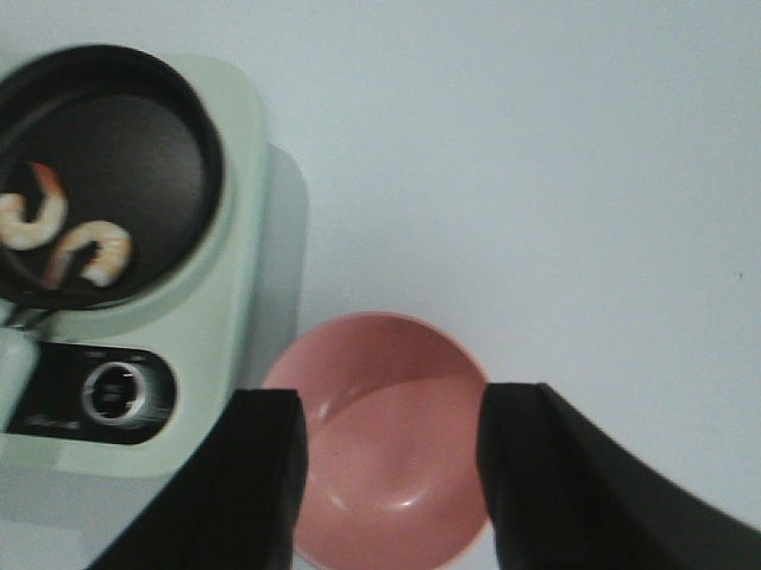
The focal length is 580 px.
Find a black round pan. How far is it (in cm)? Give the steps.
Pixel: (120, 154)
Edges: (111, 45), (111, 305)
Size in the image = 305 - 45 = 260 px
Actual size ≈ 15.0 cm
Distance from the camera = focal length × actual size / size in the image = 580 × 15.0 / 260 = 33.5 cm
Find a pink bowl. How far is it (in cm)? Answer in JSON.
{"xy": [387, 439], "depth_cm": 31.9}
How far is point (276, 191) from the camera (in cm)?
39.1
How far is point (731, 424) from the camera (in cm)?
32.8
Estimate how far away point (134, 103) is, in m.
0.350
